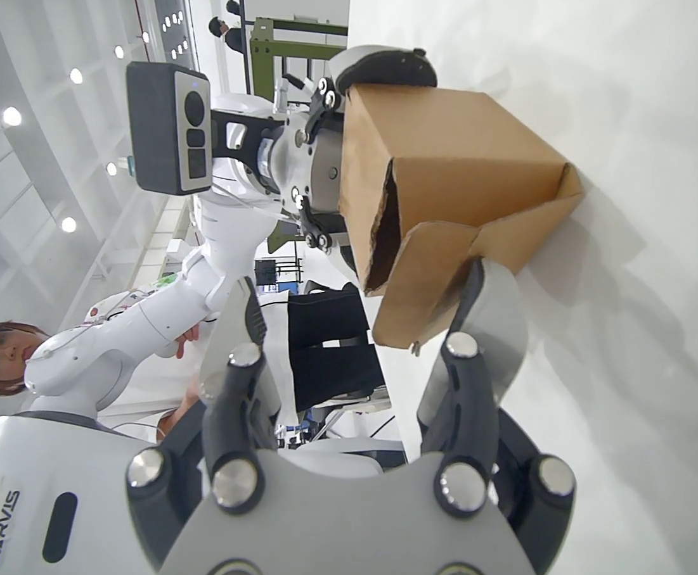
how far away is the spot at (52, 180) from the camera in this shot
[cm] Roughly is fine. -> Approx. 427 cm
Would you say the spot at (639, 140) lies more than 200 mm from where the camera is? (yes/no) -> No
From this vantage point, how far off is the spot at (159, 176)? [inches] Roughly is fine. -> Approx. 6 in
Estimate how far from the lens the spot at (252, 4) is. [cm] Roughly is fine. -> Approx. 114 cm
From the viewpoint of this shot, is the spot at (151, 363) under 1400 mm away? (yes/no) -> Yes
